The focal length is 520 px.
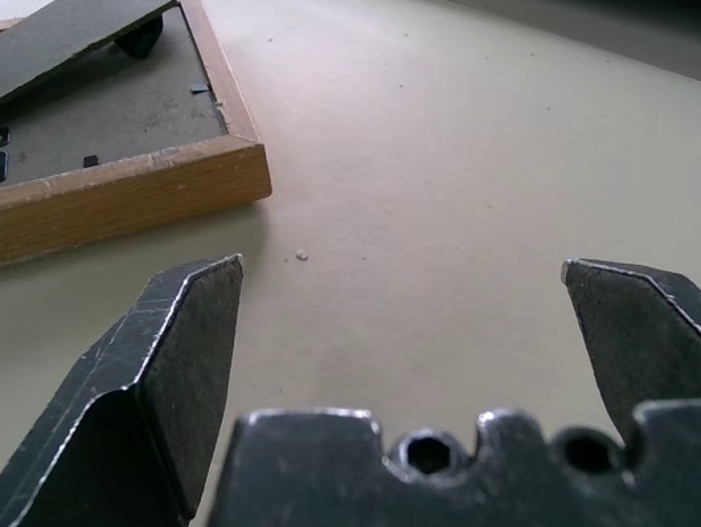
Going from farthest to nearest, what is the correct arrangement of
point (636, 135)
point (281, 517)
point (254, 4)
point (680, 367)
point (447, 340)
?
point (254, 4)
point (636, 135)
point (447, 340)
point (680, 367)
point (281, 517)

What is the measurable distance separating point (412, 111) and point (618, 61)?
10.8 cm

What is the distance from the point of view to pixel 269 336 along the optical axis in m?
0.148

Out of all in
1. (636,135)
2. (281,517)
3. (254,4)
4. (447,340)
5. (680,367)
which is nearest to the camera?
(281,517)

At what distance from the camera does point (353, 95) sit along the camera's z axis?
0.742 feet

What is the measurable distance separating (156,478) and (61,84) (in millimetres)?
186

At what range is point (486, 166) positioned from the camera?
194mm

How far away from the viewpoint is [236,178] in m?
0.165

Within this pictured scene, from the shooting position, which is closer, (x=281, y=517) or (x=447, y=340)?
(x=281, y=517)

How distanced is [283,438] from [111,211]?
0.418 ft

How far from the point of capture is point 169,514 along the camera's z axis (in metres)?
0.069

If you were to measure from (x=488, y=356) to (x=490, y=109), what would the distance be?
12.0cm

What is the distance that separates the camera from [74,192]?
15.0 cm

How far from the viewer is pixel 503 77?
23.4 cm

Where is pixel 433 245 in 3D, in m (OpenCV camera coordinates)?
(0.027, -0.006, 0.170)

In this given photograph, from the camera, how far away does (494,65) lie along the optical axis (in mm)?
240

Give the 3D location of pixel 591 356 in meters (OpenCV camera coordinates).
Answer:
(0.045, 0.017, 0.095)

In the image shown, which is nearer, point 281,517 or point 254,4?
point 281,517

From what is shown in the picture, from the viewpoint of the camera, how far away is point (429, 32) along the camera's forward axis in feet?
0.856

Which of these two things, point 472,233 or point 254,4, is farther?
point 254,4

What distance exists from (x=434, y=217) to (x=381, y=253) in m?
0.025

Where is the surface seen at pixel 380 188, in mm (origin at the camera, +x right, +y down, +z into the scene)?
(11, -27, 188)

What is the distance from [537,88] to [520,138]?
1.56 inches
